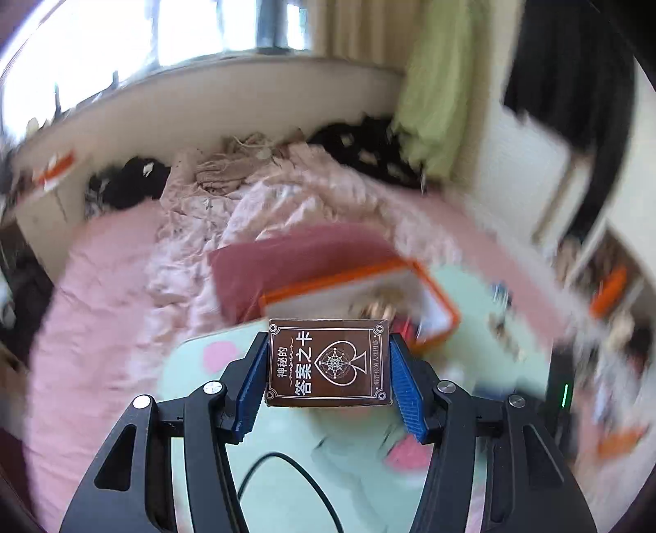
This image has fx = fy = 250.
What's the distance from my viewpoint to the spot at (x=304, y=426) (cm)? 25.8
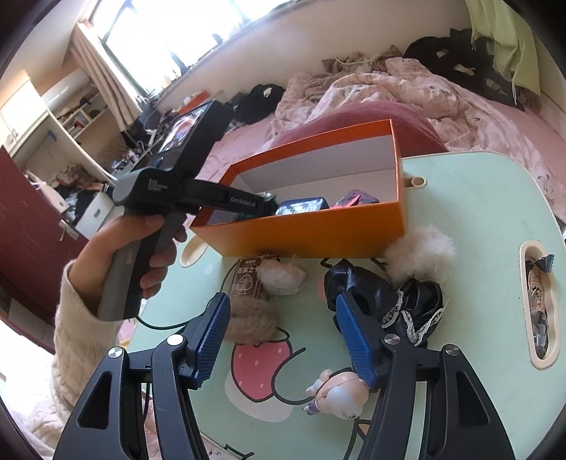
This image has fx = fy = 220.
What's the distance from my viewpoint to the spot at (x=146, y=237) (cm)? 15.0
